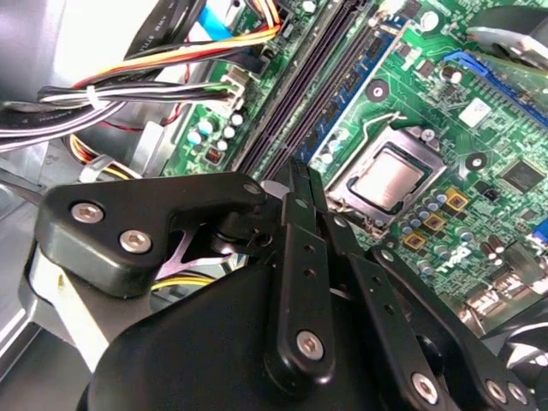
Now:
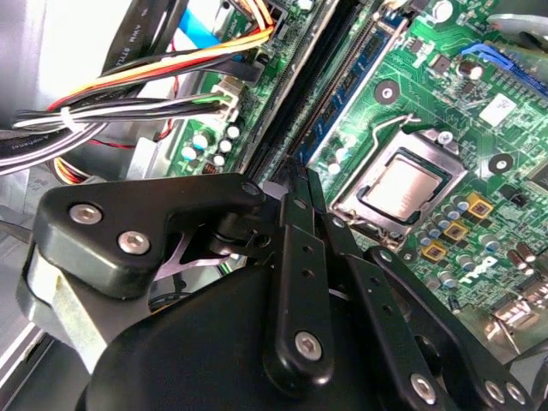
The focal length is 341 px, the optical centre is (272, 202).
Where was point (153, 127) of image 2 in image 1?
[160, 112]
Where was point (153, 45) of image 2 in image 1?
[173, 35]
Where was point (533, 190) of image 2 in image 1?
[504, 187]
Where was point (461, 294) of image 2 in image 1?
[437, 282]
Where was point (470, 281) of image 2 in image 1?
[446, 270]
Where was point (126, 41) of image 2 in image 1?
[152, 29]
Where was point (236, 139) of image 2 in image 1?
[239, 126]
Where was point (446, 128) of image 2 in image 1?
[429, 127]
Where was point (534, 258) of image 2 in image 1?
[503, 249]
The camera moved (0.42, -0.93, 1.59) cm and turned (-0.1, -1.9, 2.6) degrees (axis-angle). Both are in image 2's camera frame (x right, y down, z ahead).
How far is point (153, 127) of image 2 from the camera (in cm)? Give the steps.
Same point in image 1: (160, 112)
Lens distortion: small
With the camera's turn undone = (160, 112) rotated by (0.1, 1.9, -2.6) degrees = (168, 117)
Parallax in x = 168 - 153 = 15 px
Pixels from centre = 168 - 272 = -104 px
Depth = (focal length · move right - pixels from centre · move ahead) / parallax = (341 · 0.42 - (-104) · 1.59) / 15 = (143.22 - (-165.36)) / 15 = 308.58 / 15 = 20.6 cm
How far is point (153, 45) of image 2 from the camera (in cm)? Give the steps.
Same point in image 1: (173, 35)
Lens distortion: small
With the camera's turn undone = (173, 35) rotated by (0.1, 1.9, -2.6) degrees = (178, 40)
Parallax in x = 178 - 153 = 25 px
Pixels from centre = 178 - 272 = -94 px
Depth = (focal length · move right - pixels from centre · move ahead) / parallax = (341 · 0.42 - (-94) · 1.59) / 25 = (143.22 - (-149.46)) / 25 = 292.68 / 25 = 11.7 cm
